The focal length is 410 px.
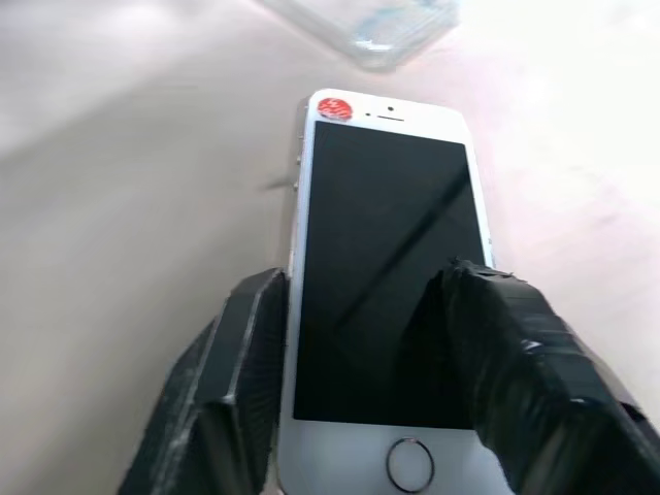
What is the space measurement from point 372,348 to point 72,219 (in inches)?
3.25

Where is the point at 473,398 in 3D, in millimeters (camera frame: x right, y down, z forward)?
(27, 27, 73)

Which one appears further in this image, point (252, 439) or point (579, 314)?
point (579, 314)

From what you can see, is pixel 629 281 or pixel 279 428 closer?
pixel 279 428

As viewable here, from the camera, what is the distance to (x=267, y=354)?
7.1 centimetres

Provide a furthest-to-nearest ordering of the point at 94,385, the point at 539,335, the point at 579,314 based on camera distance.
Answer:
the point at 579,314
the point at 94,385
the point at 539,335

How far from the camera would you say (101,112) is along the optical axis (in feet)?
0.40

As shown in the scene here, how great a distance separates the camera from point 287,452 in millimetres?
77

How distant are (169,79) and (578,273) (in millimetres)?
140

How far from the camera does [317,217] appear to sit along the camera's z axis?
100mm

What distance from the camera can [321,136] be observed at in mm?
114

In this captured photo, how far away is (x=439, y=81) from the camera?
152 millimetres

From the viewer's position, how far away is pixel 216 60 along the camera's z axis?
0.14m

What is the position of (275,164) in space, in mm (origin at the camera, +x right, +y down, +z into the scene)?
(-15, -25, 122)

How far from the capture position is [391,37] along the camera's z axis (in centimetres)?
15.8

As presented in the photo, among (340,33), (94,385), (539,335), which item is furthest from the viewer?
(340,33)

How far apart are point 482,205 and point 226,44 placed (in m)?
0.10

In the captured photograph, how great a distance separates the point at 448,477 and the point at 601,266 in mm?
81

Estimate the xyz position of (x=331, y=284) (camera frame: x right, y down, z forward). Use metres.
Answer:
(0.002, 0.008, 0.093)

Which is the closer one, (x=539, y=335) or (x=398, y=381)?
(x=539, y=335)

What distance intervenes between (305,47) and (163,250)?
9.2 cm

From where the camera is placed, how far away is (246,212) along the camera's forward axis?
112 millimetres

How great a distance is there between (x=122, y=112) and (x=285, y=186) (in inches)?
2.18
